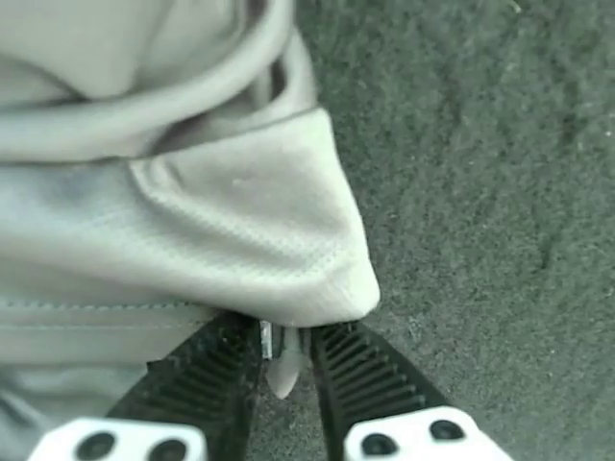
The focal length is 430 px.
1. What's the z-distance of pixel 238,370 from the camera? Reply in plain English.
The distance between the lens and pixel 238,370 is 96 mm.
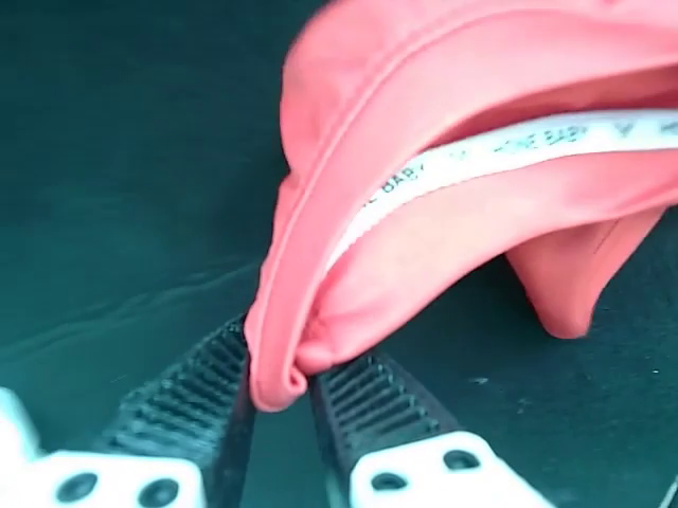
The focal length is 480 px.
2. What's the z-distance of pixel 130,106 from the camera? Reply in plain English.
The distance between the lens and pixel 130,106 is 248 mm.
